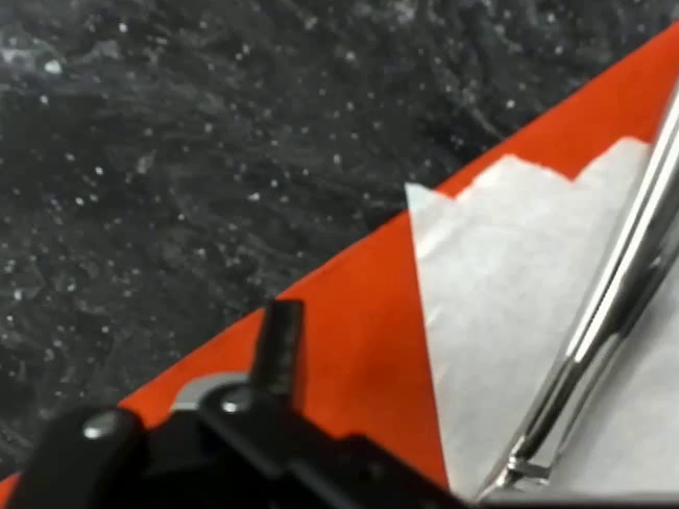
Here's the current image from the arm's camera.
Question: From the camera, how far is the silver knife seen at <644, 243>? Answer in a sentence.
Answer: In this image, the depth of the silver knife seen at <644, 243> is roughly 164 mm.

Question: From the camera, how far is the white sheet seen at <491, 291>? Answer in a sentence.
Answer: In this image, the depth of the white sheet seen at <491, 291> is roughly 169 mm.

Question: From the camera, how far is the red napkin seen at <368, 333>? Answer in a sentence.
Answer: In this image, the depth of the red napkin seen at <368, 333> is roughly 173 mm.

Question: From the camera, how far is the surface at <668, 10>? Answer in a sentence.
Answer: In this image, the depth of the surface at <668, 10> is roughly 159 mm.

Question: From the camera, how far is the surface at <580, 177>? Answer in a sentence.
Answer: In this image, the depth of the surface at <580, 177> is roughly 164 mm.

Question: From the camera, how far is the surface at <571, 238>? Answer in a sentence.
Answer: In this image, the depth of the surface at <571, 238> is roughly 166 mm.

